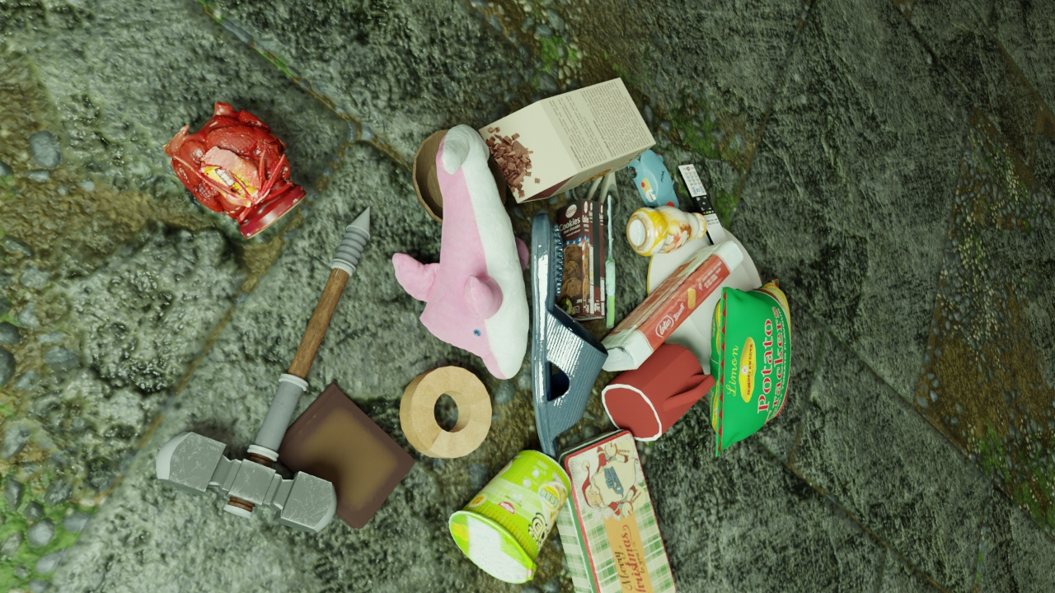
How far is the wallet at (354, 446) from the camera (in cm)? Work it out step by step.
Opposite edges: (298, 416), (387, 499)
Physical size across the line of sight ≈ 11.6 cm
Size in the image = √((387 - 298)² + (499 - 416)²) = 122 px
Focal length ≈ 760 px
Depth = focal length × physical size / size in the image = 760 × 11.6 / 122 = 72.3 cm
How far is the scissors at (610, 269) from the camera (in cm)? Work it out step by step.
Opposite edges: (611, 195), (610, 328)
Physical size across the line of sight ≈ 15.8 cm
Size in the image = √((611 - 610)² + (328 - 195)²) = 133 px
Depth = focal length × physical size / size in the image = 760 × 15.8 / 133 = 90.3 cm
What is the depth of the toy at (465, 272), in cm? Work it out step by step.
Opposite edges: (436, 153), (519, 368)
Physical size across the line of sight ≈ 23.6 cm
Size in the image = √((519 - 436)² + (368 - 153)²) = 230 px
Depth = focal length × physical size / size in the image = 760 × 23.6 / 230 = 78.0 cm
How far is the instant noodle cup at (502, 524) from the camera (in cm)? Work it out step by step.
Opposite edges: (470, 561), (566, 472)
Physical size across the line of sight ≈ 13.4 cm
Size in the image = √((566 - 470)² + (561 - 472)²) = 131 px
Depth = focal length × physical size / size in the image = 760 × 13.4 / 131 = 77.7 cm
